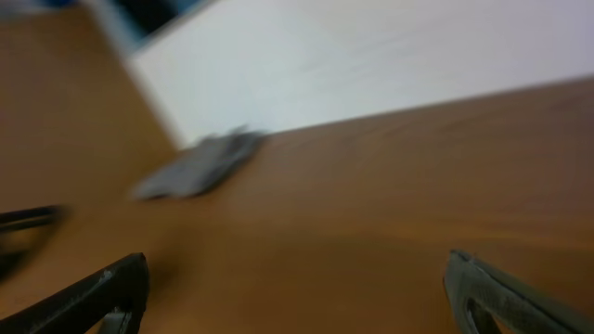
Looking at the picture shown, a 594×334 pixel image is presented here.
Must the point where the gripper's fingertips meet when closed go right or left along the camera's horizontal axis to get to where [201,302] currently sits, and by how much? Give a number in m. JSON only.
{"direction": "left", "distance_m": 0.118}

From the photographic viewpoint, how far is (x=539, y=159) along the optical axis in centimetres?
34.0

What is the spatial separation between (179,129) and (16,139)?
439 mm

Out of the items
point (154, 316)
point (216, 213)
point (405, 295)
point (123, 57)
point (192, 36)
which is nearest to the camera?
point (405, 295)

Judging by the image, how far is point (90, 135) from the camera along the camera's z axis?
0.948 metres

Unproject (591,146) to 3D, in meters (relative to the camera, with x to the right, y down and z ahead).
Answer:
(0.322, -0.021, 0.324)

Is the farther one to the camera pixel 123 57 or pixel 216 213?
pixel 123 57

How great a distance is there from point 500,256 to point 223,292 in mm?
309

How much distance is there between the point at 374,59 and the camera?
22.46 inches

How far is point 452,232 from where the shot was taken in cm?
30.9

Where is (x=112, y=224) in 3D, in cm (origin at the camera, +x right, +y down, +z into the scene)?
(-47.4, 15.5, 78.1)

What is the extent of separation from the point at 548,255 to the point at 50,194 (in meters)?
1.129

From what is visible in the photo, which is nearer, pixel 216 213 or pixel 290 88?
pixel 216 213

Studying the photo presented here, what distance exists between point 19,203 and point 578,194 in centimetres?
118.8

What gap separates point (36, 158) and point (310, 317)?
96.9 cm

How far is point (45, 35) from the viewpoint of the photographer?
0.893 metres

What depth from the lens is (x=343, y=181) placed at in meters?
0.480

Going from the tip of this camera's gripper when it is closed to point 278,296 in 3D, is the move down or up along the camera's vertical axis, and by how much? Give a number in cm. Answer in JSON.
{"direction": "down", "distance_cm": 11.2}

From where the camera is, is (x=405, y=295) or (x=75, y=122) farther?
(x=75, y=122)

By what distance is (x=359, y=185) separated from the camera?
0.453 meters

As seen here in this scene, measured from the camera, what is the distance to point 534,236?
10.51 inches

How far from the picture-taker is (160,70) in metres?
0.911

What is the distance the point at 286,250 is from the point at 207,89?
0.611m

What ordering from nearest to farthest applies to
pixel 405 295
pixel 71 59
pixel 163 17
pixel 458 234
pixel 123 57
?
1. pixel 405 295
2. pixel 458 234
3. pixel 163 17
4. pixel 71 59
5. pixel 123 57

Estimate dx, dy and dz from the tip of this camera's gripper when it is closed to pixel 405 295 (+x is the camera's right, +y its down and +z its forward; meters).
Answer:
(0.102, 0.084, 0.179)

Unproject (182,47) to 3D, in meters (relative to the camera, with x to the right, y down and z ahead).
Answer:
(-0.300, -0.317, 0.804)

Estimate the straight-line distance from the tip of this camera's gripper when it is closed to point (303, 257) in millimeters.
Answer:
290
